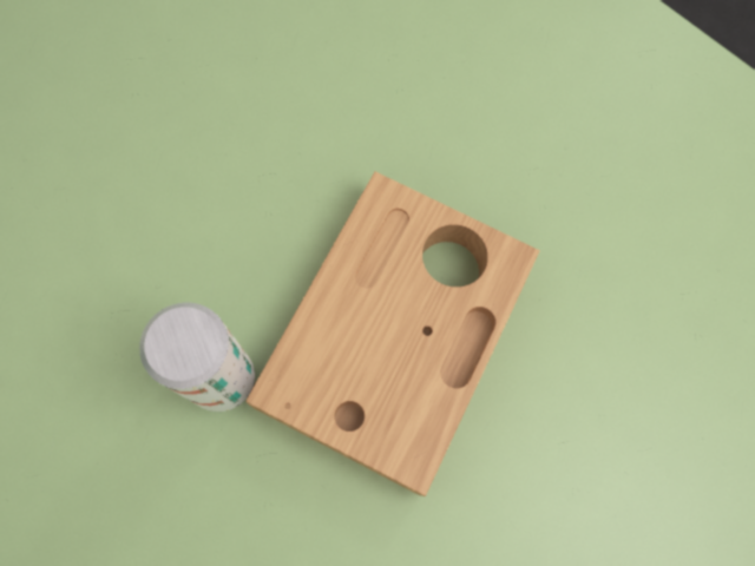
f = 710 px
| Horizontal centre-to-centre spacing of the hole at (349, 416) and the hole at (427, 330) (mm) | 85 |
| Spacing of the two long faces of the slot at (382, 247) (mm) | 18 |
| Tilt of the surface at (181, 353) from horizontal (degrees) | 0 |
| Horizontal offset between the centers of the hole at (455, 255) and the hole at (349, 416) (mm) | 147 |
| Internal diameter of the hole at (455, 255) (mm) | 51 |
